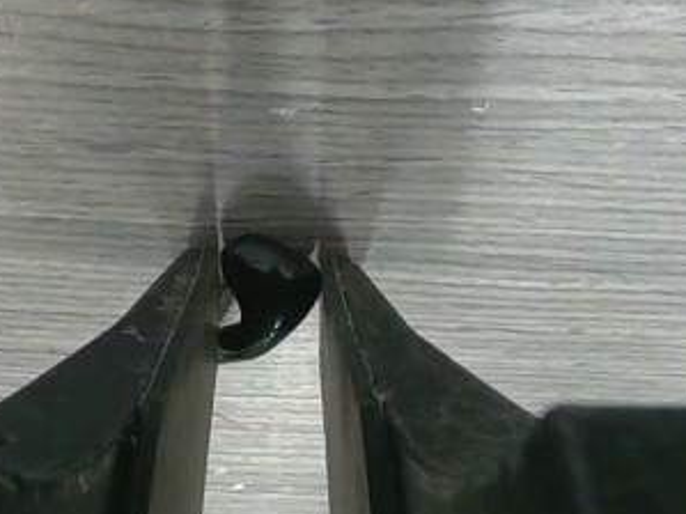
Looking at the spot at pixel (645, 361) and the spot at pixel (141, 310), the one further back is the spot at pixel (645, 361).
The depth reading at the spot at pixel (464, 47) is 12.3 centimeters.
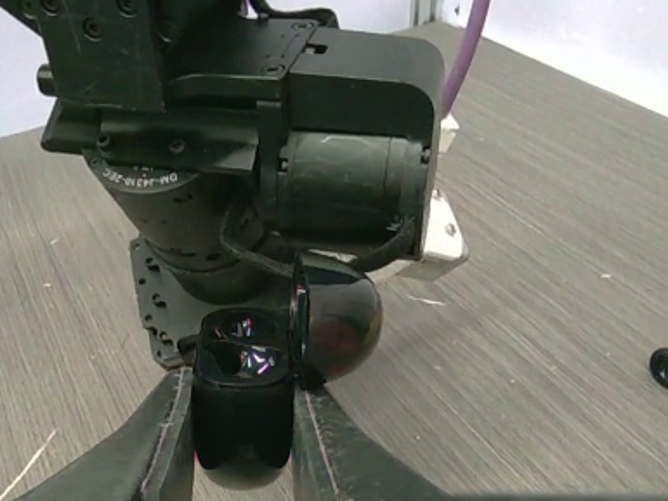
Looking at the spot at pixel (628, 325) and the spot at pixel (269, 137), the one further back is the spot at pixel (628, 325).
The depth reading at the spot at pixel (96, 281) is 47.6 centimeters.
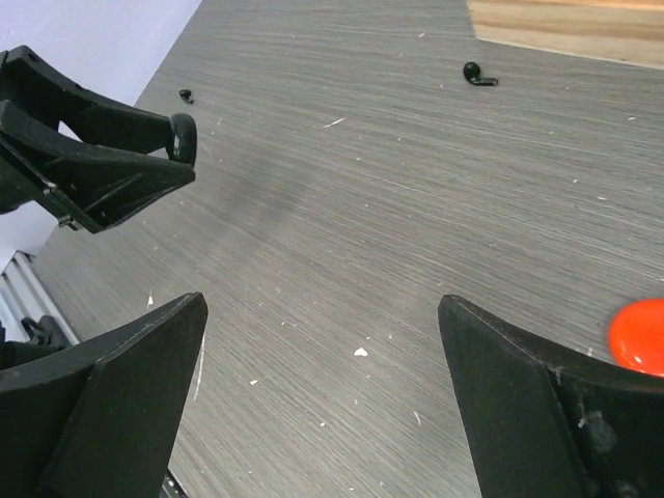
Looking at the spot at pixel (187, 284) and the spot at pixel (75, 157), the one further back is the spot at pixel (187, 284).
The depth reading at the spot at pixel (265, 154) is 46.4 centimeters.
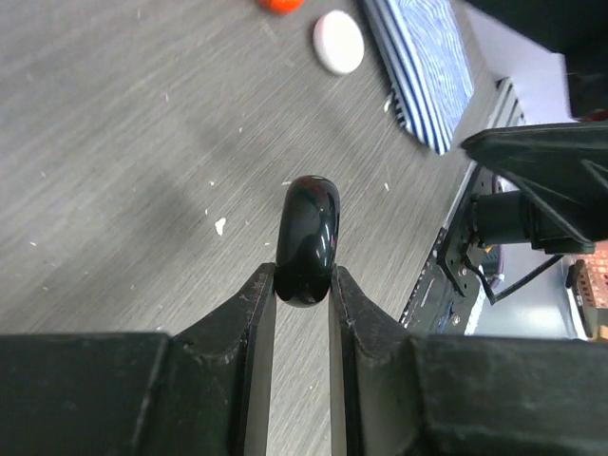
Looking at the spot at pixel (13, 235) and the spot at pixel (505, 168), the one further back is the spot at pixel (13, 235).
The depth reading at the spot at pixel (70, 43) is 18.5 centimeters.
